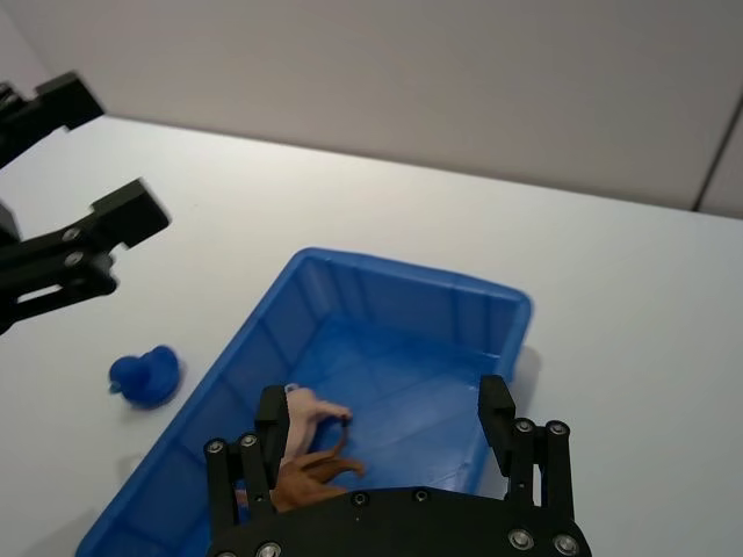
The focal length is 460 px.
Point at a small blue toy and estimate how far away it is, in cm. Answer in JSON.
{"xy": [145, 376], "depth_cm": 35.7}
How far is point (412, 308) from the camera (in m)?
0.34
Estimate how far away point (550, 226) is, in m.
0.43
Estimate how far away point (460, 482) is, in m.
0.22
